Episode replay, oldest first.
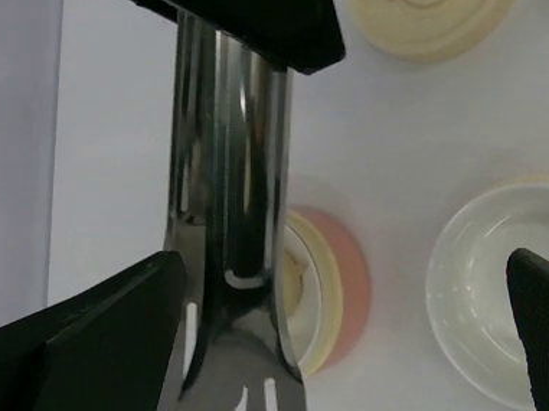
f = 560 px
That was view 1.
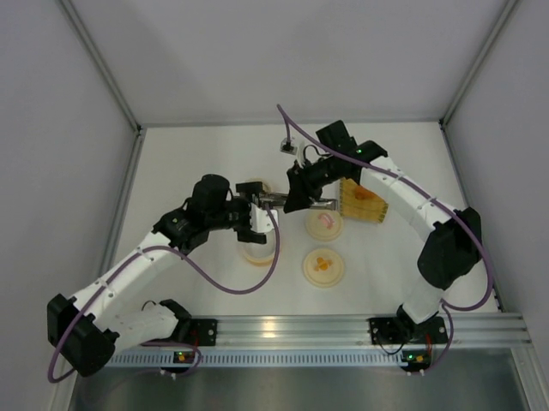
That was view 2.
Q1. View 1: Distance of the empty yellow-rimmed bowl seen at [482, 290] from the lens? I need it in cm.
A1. 31.1

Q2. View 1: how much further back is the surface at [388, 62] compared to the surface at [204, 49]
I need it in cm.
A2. 23.0

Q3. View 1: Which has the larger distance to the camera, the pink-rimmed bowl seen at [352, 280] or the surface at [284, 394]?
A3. pink-rimmed bowl seen at [352, 280]

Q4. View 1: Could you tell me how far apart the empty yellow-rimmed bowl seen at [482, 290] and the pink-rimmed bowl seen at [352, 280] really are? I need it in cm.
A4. 8.0

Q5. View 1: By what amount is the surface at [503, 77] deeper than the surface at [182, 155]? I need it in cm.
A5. 17.2

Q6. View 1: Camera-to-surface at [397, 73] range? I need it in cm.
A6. 36.3

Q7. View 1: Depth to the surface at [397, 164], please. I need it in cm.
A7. 36.1

